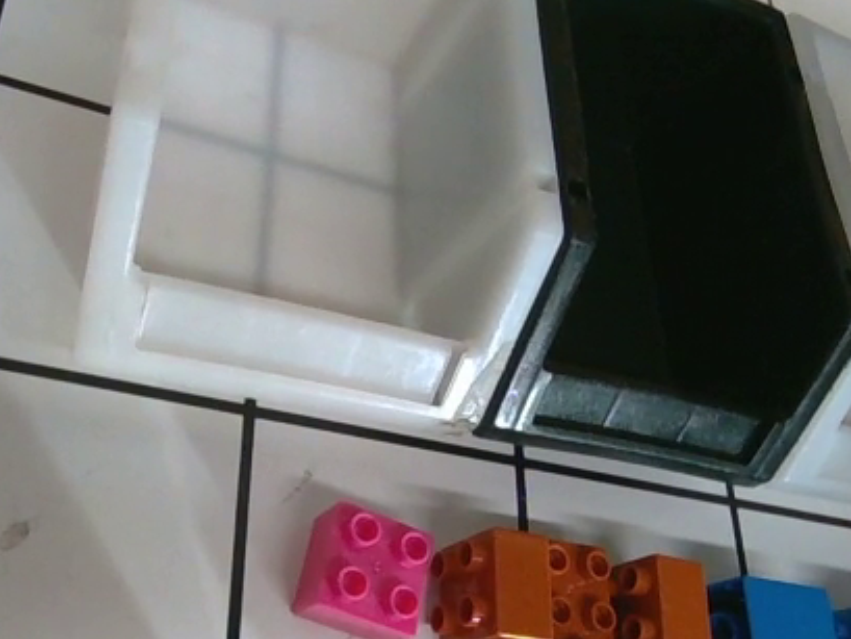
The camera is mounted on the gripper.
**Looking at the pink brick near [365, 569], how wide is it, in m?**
It measures about 0.036m.

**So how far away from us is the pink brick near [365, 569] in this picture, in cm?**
The depth is 23.2cm.

